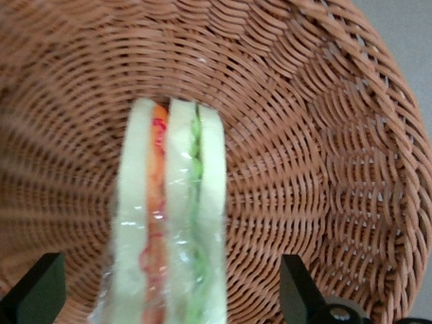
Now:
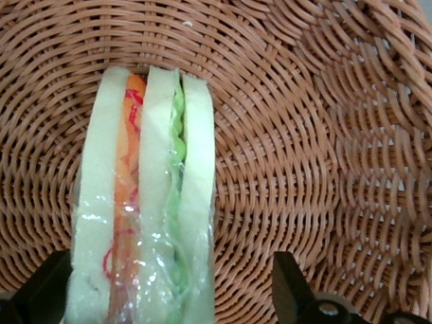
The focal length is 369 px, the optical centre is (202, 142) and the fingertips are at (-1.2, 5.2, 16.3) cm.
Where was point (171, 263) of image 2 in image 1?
[192, 260]
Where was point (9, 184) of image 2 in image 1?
[49, 194]
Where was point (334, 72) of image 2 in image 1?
[324, 101]
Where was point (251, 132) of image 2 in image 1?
[254, 151]
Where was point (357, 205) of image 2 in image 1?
[344, 212]
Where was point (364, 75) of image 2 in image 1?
[348, 105]
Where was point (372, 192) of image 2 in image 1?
[357, 202]
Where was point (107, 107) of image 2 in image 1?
[137, 133]
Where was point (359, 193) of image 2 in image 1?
[346, 202]
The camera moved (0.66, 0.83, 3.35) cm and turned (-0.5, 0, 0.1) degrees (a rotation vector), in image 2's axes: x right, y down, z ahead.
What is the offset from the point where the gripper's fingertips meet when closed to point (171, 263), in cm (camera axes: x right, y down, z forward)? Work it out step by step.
Same point in image 1: (192, 260)
Lens distortion: small
Corrected for the turn = (192, 260) rotated by (0.5, 0, -0.1) degrees = (192, 256)
Parallax in x = 192 - 171 = 21 px
Pixels from centre = 192 - 202 = -10 px
Depth = (focal length * move right - pixels from centre * move ahead) / parallax = (369 * 0.66 - (-10) * 3.35) / 21 = (243.54 - (-33.5)) / 21 = 277.04 / 21 = 13.2 cm
Right of the camera = (x - centre x) * depth / focal length = (171 - 202) * 13.2 / 369 = -1.1 cm
Down from the camera = (y - centre y) * depth / focal length = (263 - 142) * 13.2 / 369 = 4.3 cm
Offset = (right, down, depth) - fingertips = (-1.1, 4.3, 13.2) - (-1.2, 5.2, 16.3) = (0.1, -0.9, -3.1) cm
Would the fingertips close on that exact spot? maybe
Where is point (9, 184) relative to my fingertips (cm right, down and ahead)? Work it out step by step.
Same point in image 1: (49, 194)
Lens distortion: small
Corrected for the turn = (49, 194) rotated by (0.5, 0, -0.1) degrees = (49, 191)
Parallax in x = 49 - 9 = 40 px
Pixels from centre = 49 - 202 = -153 px
Depth = (focal length * move right - pixels from centre * move ahead) / parallax = (369 * 0.66 - (-153) * 3.35) / 40 = (243.54 - (-512.55)) / 40 = 756.09 / 40 = 18.9 cm
Right of the camera = (x - centre x) * depth / focal length = (9 - 202) * 18.9 / 369 = -9.9 cm
Down from the camera = (y - centre y) * depth / focal length = (184 - 142) * 18.9 / 369 = 2.2 cm
Offset = (right, down, depth) - fingertips = (-9.9, 2.2, 18.9) - (-1.2, 5.2, 16.3) = (-8.7, -3.0, 2.6) cm
Would the fingertips close on that exact spot? no
